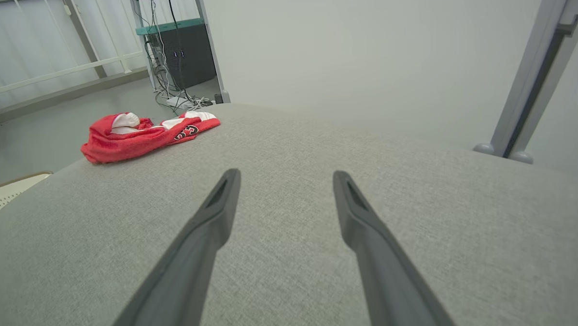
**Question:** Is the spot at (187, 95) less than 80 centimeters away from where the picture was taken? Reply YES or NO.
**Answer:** NO

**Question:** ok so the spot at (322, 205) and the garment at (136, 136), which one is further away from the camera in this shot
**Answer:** The garment at (136, 136)

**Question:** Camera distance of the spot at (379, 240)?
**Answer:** 7.1 centimeters

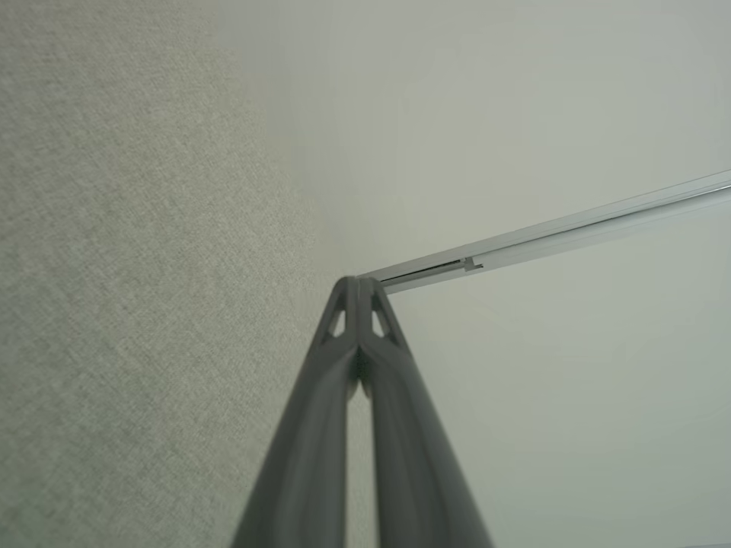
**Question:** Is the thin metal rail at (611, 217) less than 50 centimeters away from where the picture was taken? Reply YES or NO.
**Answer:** NO

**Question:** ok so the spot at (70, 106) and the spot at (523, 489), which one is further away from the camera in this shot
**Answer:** The spot at (523, 489)

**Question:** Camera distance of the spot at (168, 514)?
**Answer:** 15.8 centimeters

